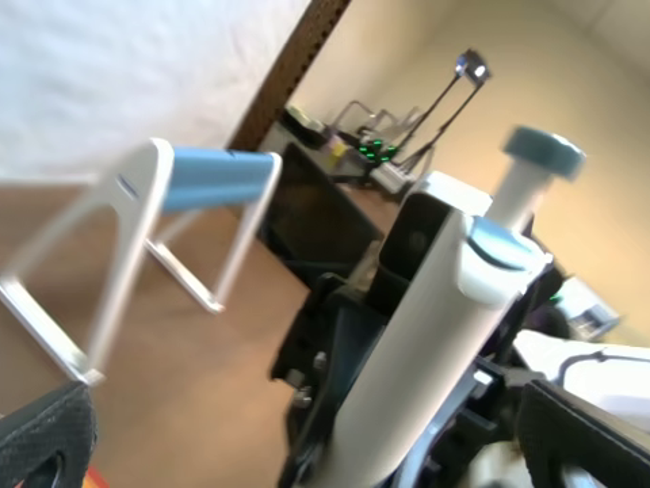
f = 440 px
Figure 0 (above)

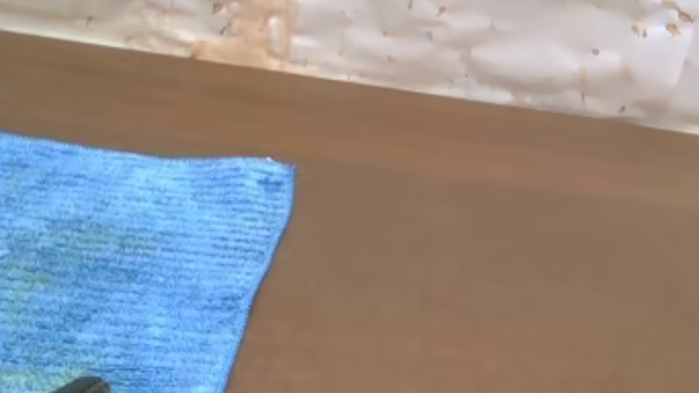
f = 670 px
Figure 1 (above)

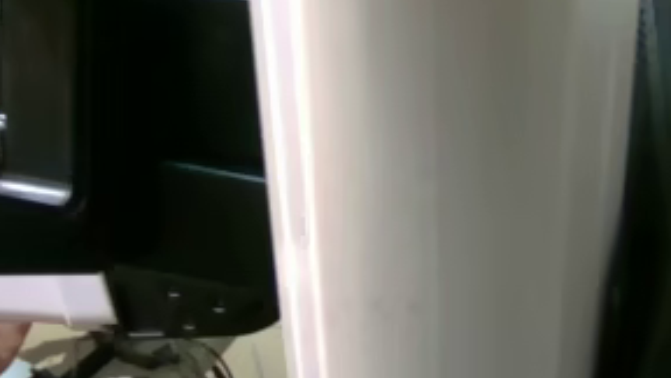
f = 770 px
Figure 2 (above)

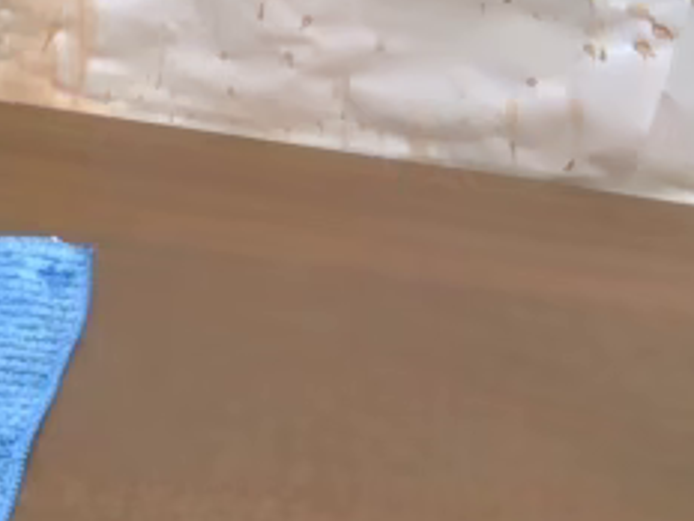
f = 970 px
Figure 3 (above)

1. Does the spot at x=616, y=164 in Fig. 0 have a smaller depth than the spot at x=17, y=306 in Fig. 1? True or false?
False
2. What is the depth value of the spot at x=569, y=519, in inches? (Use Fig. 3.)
About 14.5 inches
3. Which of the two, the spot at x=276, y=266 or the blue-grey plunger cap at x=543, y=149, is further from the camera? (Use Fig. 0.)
The spot at x=276, y=266
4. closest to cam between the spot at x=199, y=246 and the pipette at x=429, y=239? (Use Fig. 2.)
The pipette at x=429, y=239
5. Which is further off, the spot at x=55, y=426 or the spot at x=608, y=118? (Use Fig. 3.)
The spot at x=608, y=118
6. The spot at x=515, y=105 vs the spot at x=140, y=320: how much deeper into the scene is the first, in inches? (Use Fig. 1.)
About 10.8 inches
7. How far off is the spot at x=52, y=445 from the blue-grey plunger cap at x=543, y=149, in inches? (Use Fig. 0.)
About 5.1 inches
